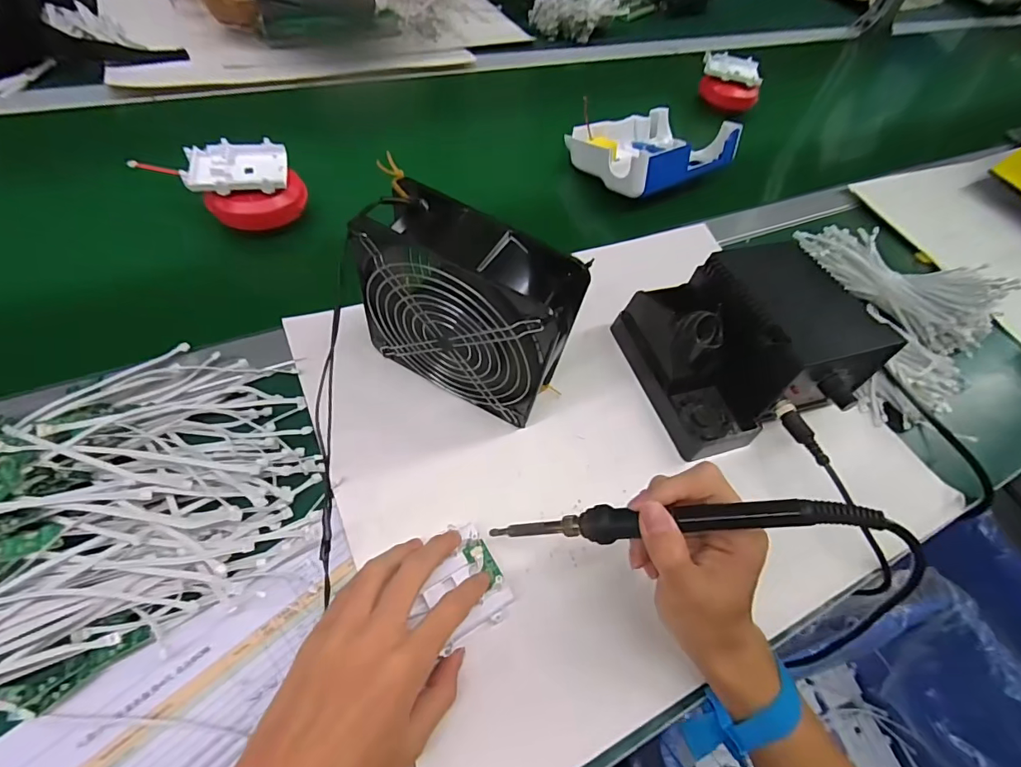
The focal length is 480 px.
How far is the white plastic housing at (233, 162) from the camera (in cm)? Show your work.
Opposite edges: (179, 171), (288, 169)
Actual size: about 10.5 cm
Apparent size = sqrt((288 - 179)^2 + (171 - 169)^2) = 109 px
Distance = focal length * actual size / apparent size = 480 * 10.5 / 109 = 46.2 cm
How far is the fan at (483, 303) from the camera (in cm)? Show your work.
Opposite edges: (348, 228), (569, 335)
Actual size: about 18.8 cm
Apparent size = sqrt((569 - 348)^2 + (335 - 228)^2) = 246 px
Distance = focal length * actual size / apparent size = 480 * 18.8 / 246 = 36.7 cm
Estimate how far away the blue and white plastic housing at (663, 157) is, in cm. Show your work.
Opposite edges: (573, 166), (743, 128)
Actual size: about 22.5 cm
Apparent size = sqrt((743 - 573)^2 + (166 - 128)^2) = 174 px
Distance = focal length * actual size / apparent size = 480 * 22.5 / 174 = 62.1 cm
